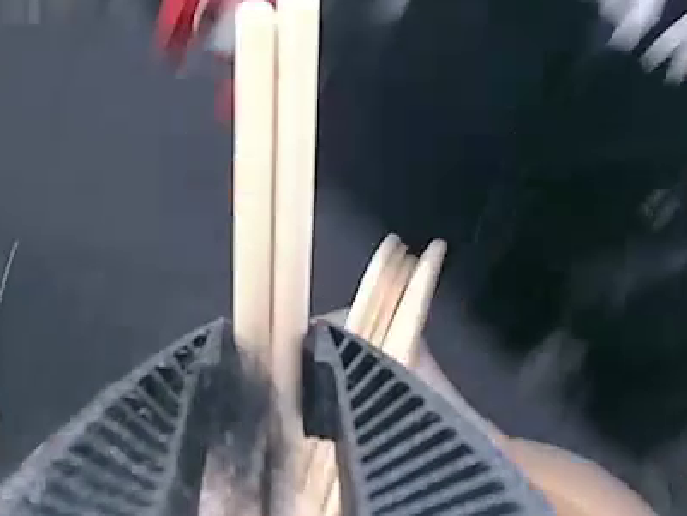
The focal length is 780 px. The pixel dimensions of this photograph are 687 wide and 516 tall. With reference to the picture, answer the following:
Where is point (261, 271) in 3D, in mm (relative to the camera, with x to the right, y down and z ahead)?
(-13, 2, 123)

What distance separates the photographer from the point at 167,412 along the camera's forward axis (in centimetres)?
10.0

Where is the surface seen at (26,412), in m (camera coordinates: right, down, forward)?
(-0.152, 0.074, 0.376)

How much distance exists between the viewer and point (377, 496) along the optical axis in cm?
9.0

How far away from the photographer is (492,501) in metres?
0.089

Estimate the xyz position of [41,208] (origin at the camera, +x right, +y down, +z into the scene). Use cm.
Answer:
(-18.5, -3.0, 47.2)

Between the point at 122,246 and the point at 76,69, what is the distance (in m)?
0.194

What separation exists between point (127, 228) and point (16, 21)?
24.7 cm

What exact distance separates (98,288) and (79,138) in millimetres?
141

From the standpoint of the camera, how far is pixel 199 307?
456 mm

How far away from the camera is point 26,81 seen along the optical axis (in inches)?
21.93

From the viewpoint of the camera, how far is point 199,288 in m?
0.466

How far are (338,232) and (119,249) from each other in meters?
0.152

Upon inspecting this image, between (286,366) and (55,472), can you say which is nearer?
(55,472)

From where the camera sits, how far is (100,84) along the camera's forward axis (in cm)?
58.3

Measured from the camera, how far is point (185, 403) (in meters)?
0.101

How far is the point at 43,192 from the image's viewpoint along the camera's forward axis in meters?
0.482

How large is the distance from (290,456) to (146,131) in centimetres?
46.4
